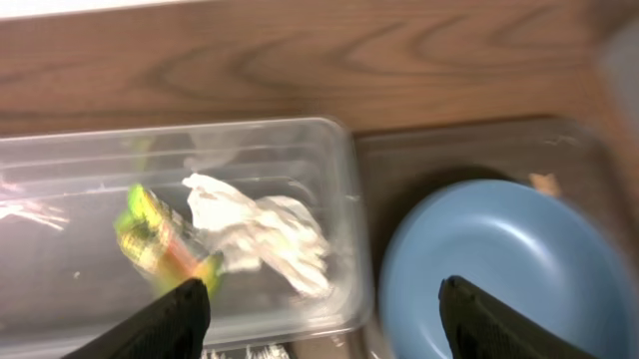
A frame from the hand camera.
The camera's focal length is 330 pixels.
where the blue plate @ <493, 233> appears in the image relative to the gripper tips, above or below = above
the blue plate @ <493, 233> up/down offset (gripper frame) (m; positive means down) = 0.109
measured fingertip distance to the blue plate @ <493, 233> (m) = 0.270
